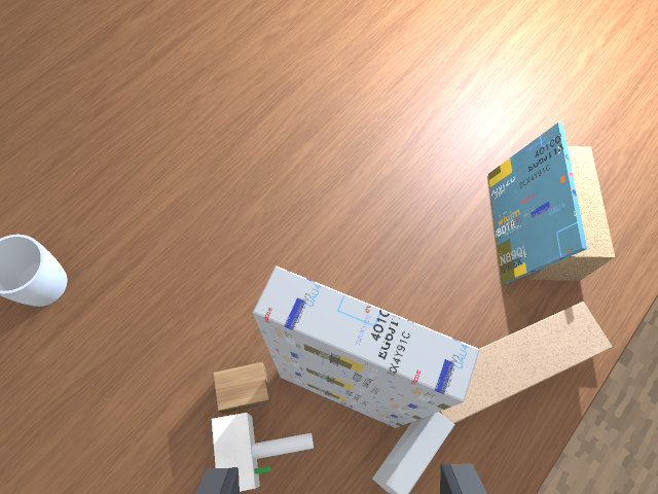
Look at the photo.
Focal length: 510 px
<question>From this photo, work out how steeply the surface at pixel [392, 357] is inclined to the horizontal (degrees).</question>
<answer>0</answer>
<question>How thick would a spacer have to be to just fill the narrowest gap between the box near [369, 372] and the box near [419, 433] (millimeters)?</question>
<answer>9</answer>
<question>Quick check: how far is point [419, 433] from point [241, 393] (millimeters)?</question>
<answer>165</answer>
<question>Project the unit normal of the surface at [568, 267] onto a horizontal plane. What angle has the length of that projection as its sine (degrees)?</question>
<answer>90</answer>
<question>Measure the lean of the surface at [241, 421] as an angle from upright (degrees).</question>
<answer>90</answer>
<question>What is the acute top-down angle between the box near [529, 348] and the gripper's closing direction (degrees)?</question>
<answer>23</answer>
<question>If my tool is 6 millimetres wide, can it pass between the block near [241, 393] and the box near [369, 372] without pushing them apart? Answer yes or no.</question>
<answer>yes</answer>
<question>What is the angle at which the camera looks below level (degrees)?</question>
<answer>68</answer>
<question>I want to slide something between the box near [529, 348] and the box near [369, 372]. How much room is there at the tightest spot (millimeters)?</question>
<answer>8</answer>
